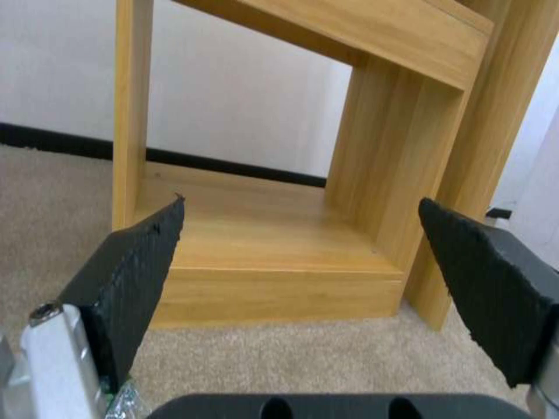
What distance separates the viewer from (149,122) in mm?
900

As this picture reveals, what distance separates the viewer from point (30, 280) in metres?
0.469

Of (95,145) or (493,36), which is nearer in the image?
(493,36)

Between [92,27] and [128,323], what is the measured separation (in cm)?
92.3

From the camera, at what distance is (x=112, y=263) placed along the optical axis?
0.249 ft

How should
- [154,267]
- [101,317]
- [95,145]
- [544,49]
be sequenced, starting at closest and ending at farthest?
[101,317] < [154,267] < [544,49] < [95,145]

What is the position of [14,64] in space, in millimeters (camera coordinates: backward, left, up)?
(-743, 696, 286)

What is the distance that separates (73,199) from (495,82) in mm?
931

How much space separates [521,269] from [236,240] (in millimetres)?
492

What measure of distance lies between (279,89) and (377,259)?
58.1cm

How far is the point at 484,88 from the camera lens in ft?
1.747

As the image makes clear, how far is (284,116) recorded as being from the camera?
40.40 inches

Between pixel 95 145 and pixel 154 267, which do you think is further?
pixel 95 145

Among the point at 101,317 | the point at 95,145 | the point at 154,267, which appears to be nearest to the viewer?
the point at 101,317

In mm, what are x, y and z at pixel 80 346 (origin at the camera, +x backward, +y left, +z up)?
(-62, 44, -23)

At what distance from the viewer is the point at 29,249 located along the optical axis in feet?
1.714

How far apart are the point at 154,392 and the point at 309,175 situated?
2.827 feet

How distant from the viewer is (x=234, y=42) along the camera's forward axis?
89.6 centimetres

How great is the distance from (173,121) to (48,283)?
544mm

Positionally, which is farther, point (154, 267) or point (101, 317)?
point (154, 267)

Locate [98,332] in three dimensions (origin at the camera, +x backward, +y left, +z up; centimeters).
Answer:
(-6.6, 4.3, -2.2)

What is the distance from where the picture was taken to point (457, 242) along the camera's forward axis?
0.317 feet

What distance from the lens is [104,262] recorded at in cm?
7.7
